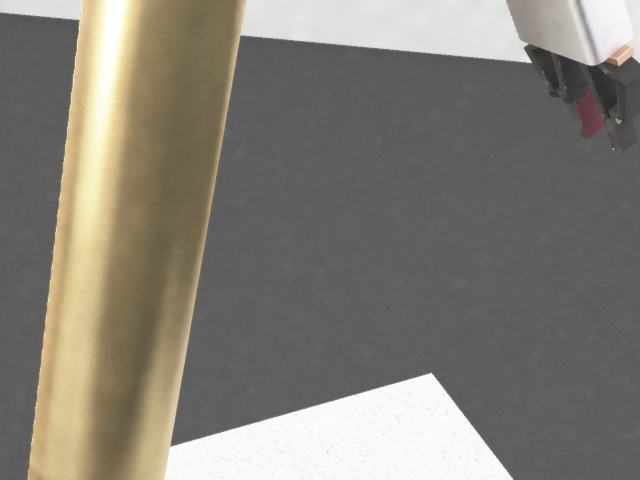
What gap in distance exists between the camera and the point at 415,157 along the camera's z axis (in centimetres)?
321.7

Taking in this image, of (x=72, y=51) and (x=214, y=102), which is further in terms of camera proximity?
(x=72, y=51)

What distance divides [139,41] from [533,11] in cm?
35.6

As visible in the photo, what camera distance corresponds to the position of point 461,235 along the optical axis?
298.5 centimetres

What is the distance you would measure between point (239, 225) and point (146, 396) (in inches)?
86.27

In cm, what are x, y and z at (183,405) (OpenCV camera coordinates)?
(-23.6, 28.6, 254.6)

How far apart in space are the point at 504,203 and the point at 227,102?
237.7cm

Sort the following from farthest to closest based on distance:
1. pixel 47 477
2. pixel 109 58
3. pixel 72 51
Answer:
1. pixel 72 51
2. pixel 47 477
3. pixel 109 58

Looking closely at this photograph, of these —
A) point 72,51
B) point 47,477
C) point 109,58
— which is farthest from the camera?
point 72,51

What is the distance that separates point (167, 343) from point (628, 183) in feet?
8.17

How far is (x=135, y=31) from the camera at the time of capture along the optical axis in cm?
69.4

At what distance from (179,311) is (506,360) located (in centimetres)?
193.9

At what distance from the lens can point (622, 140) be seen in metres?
1.01

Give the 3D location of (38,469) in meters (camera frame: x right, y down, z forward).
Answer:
(-0.160, 0.130, 0.837)

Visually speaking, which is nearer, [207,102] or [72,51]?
[207,102]

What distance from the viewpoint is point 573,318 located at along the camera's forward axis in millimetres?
2778

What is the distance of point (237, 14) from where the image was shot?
716 millimetres

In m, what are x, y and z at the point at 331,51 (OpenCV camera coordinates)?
(0.028, -0.460, 3.595)

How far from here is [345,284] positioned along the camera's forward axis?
2840 mm

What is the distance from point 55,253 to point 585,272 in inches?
87.41

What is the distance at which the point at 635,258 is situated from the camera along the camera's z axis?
115.76 inches

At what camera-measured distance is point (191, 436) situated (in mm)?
2485

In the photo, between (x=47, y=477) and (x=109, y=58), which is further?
(x=47, y=477)
